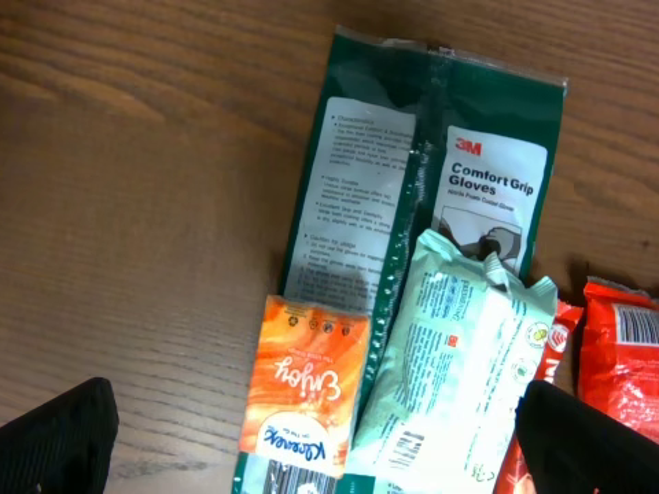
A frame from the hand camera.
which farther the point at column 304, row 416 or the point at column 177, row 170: The point at column 177, row 170
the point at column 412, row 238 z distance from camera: 24.3 cm
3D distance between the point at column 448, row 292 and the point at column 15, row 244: 23.3 cm
